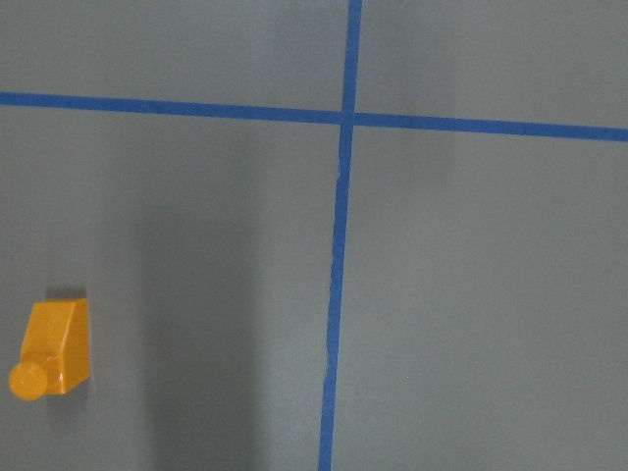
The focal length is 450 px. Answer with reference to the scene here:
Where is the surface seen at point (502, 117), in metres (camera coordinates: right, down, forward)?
(0.146, -0.091, 0.354)

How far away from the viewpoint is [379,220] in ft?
1.17

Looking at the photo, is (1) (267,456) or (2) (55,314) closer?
(2) (55,314)

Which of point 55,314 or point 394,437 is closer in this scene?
point 55,314

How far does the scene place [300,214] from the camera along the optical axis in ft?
1.17

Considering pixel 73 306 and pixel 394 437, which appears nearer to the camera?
pixel 73 306

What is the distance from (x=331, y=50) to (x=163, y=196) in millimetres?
173

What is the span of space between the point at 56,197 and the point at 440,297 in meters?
0.31

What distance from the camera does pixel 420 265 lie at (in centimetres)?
35.8

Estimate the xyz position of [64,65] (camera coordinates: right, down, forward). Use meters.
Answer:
(-0.195, -0.131, 0.351)

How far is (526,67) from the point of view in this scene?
352mm

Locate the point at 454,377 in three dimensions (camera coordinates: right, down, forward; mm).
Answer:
(111, 114, 361)

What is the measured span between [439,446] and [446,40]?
320 millimetres

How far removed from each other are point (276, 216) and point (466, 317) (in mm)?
170

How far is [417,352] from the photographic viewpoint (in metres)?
0.36

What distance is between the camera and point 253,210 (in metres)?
0.36

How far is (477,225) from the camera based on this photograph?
0.36 meters

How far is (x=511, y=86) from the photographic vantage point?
353mm

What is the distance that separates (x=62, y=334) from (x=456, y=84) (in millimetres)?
350

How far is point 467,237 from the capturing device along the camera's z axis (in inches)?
14.05

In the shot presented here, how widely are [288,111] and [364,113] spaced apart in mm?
59
